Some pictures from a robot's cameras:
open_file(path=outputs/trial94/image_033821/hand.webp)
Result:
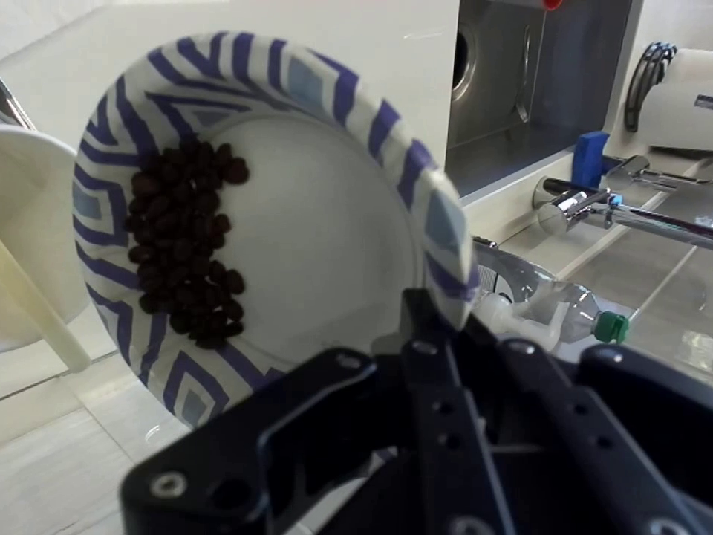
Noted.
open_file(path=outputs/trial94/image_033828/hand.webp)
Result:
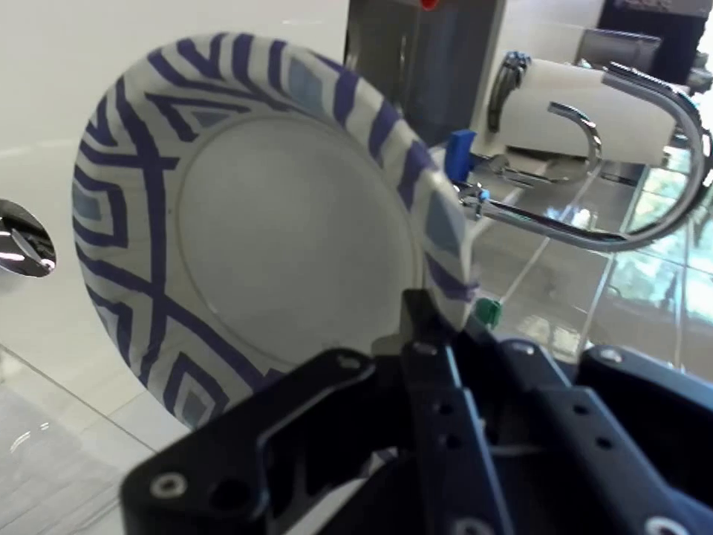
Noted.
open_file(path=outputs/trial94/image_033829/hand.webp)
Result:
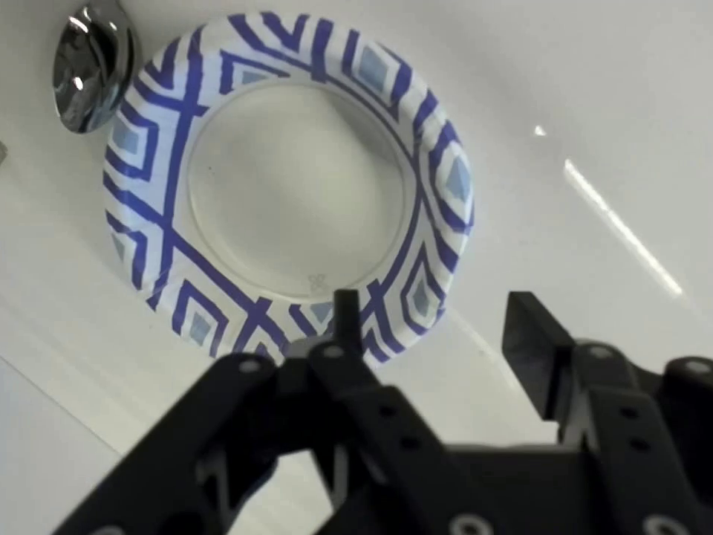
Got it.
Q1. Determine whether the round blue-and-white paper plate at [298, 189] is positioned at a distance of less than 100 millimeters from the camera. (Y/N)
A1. N

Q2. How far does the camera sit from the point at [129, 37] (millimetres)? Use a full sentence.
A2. The point at [129, 37] sits 222 millimeters from the camera.

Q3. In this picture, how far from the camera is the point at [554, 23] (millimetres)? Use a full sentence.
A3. The estimated depth of the point at [554, 23] from the camera is 203 millimeters.

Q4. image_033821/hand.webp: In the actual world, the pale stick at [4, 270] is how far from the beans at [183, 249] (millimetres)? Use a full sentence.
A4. The pale stick at [4, 270] and the beans at [183, 249] sit about 90 millimeters from each other.

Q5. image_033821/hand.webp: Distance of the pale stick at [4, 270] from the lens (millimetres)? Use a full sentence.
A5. The camera is separated from the pale stick at [4, 270] by 225 millimeters.

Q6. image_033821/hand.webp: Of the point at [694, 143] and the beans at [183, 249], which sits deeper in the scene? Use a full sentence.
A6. Comparing the point at [694, 143] with the beans at [183, 249], the object at greater depth is the point at [694, 143].

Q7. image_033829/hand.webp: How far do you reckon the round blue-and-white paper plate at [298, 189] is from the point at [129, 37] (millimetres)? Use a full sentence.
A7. Measured point to point, the round blue-and-white paper plate at [298, 189] and the point at [129, 37] are 93 millimeters apart.

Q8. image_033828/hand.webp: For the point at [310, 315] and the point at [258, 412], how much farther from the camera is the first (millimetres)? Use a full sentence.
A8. The point at [310, 315] sits deeper in the scene than the point at [258, 412], by 107 millimeters.

